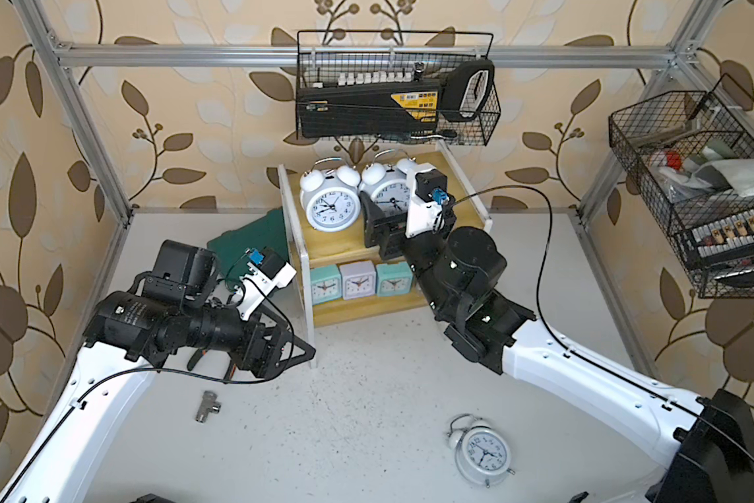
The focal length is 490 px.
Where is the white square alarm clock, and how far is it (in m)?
(357, 279), 0.847 m
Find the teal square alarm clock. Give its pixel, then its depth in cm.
(324, 280), 83.7 cm
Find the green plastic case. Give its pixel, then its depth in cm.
(227, 250), 111.0 cm
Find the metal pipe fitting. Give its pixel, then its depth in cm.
(210, 403), 89.8 cm
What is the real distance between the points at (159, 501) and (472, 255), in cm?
54.9
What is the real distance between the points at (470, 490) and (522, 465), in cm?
12.3
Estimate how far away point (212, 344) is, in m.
0.58
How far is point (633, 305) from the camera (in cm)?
108.7
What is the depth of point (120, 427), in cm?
45.9
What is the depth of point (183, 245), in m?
0.54
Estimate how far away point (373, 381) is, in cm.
94.5
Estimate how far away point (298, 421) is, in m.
0.90
